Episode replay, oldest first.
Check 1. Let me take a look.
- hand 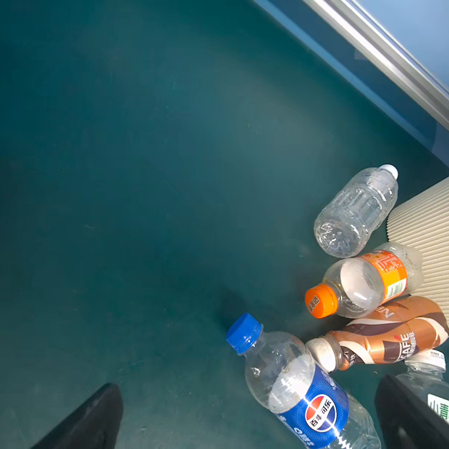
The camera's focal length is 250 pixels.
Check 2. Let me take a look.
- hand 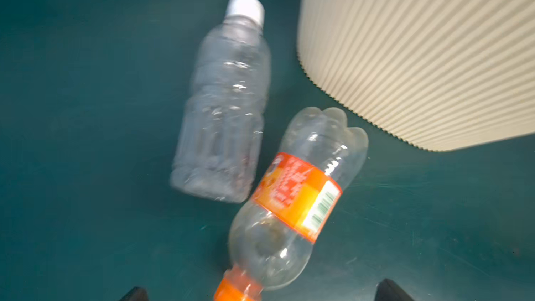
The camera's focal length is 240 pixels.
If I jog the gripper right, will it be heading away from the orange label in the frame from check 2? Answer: Nope.
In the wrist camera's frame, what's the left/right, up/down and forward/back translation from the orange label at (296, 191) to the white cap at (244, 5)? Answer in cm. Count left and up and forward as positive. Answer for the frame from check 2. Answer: [3.7, 13.9, 4.0]
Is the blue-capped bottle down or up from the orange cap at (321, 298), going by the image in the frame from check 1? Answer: down
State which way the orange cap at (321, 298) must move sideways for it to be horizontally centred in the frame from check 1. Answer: left
